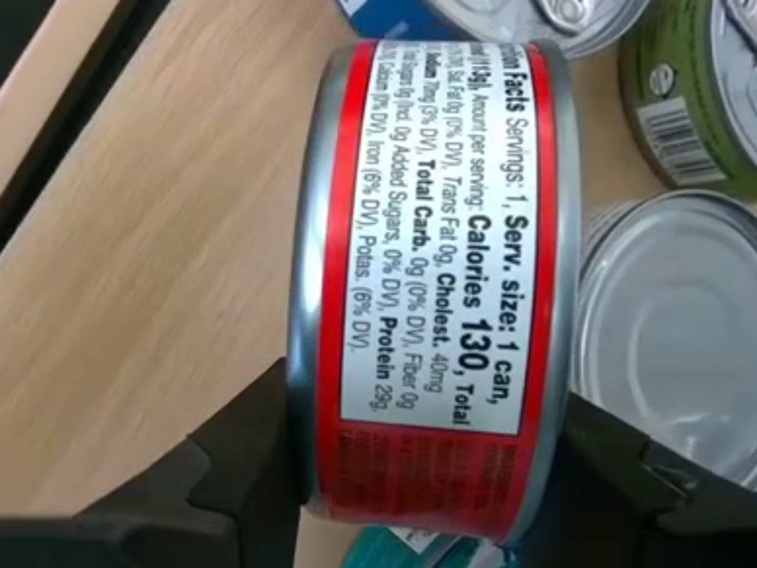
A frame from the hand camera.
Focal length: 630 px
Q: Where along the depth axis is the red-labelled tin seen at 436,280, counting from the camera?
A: I'd estimate 72 millimeters.
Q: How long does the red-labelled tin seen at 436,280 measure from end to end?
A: Around 65 millimeters long.
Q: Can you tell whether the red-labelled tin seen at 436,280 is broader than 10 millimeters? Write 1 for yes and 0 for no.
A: 1
